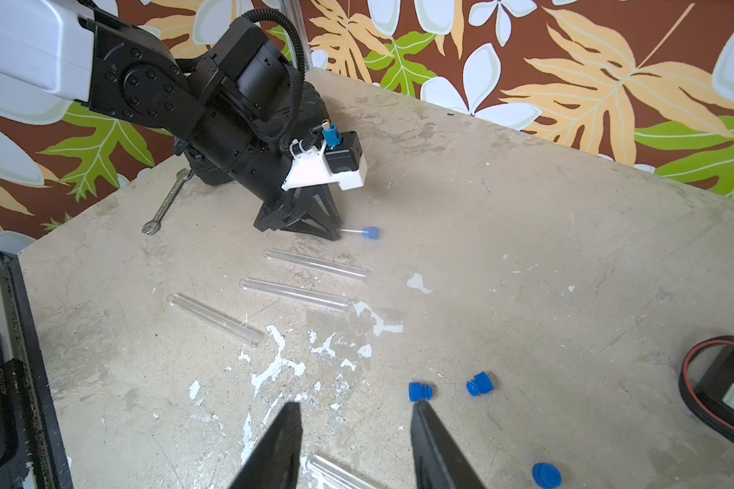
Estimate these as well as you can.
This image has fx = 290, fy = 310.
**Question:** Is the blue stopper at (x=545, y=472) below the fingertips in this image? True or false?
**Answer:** True.

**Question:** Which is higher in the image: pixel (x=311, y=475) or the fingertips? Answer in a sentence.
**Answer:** The fingertips are higher in the image.

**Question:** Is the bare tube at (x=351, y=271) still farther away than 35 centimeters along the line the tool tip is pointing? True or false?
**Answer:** False.

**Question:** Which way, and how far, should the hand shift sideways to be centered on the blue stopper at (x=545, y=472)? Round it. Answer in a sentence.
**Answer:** The lateral shift required before the jaws line up with the blue stopper at (x=545, y=472) is 15 centimeters to the right.

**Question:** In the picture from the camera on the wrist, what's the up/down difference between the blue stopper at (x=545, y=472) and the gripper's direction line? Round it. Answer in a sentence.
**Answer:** The gripper's vertical error to the blue stopper at (x=545, y=472), expressed in its own frame, is 15 centimeters down.

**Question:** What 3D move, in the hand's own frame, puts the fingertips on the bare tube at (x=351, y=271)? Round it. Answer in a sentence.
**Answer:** The TCP reaches the bare tube at (x=351, y=271) after a tool-frame translation of 1 centimeter to the left, 10 centimeters down and 26 centimeters forward.

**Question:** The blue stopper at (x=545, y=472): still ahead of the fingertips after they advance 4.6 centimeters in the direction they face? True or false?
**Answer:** True.

